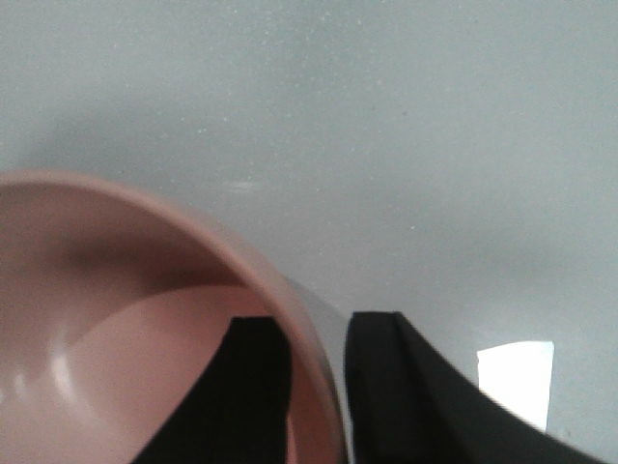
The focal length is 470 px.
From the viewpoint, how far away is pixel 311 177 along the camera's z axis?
0.165 m

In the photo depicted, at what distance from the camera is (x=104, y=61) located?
6.98 inches

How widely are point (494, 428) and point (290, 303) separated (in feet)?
0.305

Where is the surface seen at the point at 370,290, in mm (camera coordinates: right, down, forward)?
(22, 24, 164)

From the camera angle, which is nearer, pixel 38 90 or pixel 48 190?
pixel 48 190

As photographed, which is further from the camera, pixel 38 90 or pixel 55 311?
pixel 38 90

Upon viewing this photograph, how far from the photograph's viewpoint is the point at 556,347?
0.154 meters

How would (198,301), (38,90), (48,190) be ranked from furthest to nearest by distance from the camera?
(38,90)
(198,301)
(48,190)

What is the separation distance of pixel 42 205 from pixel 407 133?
116 mm

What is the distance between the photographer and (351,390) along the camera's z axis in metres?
0.097

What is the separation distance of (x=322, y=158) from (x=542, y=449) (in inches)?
4.57

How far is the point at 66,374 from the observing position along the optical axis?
0.527ft

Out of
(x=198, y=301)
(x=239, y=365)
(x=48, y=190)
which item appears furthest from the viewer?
(x=198, y=301)

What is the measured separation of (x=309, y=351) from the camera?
0.144 meters

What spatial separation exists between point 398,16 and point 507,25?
0.034 meters

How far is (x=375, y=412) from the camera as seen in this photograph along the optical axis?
0.262 feet

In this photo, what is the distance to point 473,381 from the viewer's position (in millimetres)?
157

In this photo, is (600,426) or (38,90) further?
(38,90)

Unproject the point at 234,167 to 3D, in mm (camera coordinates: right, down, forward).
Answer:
(-26, -19, 170)

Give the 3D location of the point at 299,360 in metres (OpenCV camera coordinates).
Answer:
(-0.002, 0.040, 0.136)

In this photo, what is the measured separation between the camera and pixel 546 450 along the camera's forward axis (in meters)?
0.064

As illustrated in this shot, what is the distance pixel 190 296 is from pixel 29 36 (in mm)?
118

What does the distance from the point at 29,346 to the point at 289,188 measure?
100 mm
